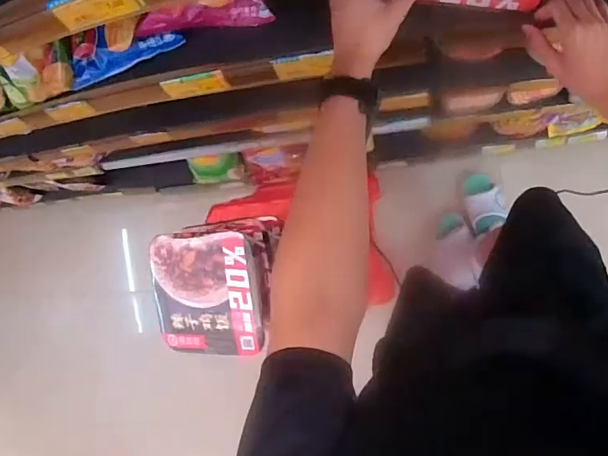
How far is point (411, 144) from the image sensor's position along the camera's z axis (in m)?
1.311

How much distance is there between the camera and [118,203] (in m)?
1.588

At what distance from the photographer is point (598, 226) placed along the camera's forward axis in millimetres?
3683

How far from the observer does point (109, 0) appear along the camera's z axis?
339 millimetres

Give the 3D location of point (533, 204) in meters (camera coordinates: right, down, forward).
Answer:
(0.424, -0.038, 0.845)

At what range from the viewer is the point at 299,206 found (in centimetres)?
41.8

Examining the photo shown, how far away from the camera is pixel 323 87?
0.470 m

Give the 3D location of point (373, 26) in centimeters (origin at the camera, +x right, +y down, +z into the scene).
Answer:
(6.4, -20.1, 46.2)

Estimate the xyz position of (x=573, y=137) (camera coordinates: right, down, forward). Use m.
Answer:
(0.765, -0.251, 1.243)

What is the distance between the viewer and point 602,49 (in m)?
0.391

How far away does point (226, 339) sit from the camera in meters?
0.685

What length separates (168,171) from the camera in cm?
143.2
